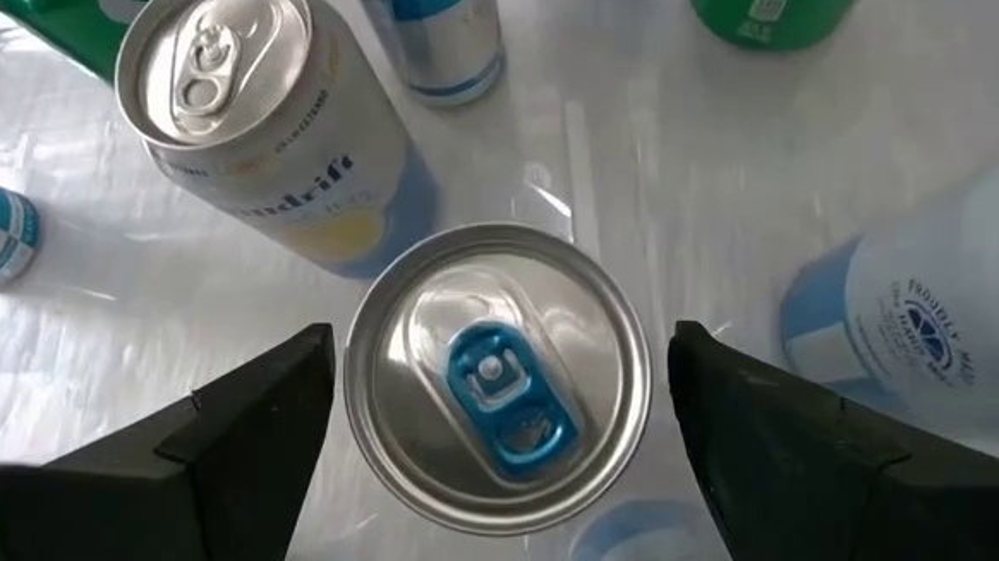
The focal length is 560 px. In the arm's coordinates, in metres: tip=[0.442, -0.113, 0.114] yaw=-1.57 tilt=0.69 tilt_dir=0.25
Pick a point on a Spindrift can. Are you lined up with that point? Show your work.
Spindrift can: pixel (253, 98)
Where the gripper would land if lowered straight down: (505, 354)
Error right in the image ≈ -0.058 m
Error up in the image ≈ 0.062 m
Image right, in the arm's axes = (cos(yaw), sin(yaw)) = (cos(-1.57), sin(-1.57)) = (0.001, -1.000)
Image up, in the arm's axes = (-sin(yaw), cos(yaw)) = (1.000, 0.001)
Move = error right × image right + error up × image up = -0.058 × (0.001, -1.000) + 0.062 × (1.000, 0.001) = (0.062, 0.058) m
Target = tip + move = (0.442, -0.113) + (0.062, 0.058) = (0.504, -0.055) m
Length of the move = √(0.062² + 0.058²) = 0.085 m
Lined up (within 0.02 m)? 0.085 ≥ 0.02, so no
